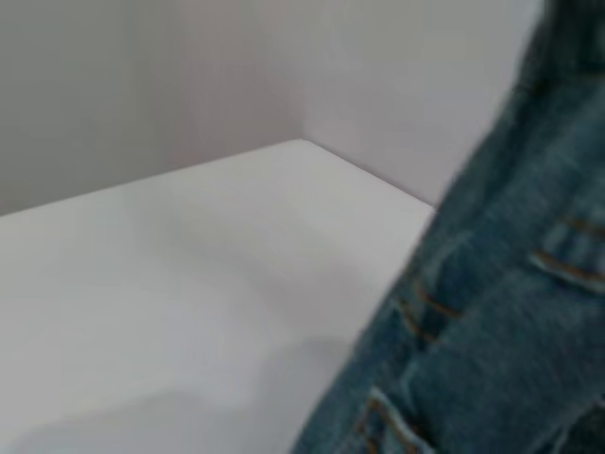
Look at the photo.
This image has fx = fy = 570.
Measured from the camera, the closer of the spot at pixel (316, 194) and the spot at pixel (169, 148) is the spot at pixel (316, 194).
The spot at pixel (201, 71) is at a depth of 908 millimeters.
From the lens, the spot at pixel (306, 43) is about 687 millimeters away.
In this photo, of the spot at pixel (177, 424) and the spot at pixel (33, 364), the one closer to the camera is the spot at pixel (177, 424).
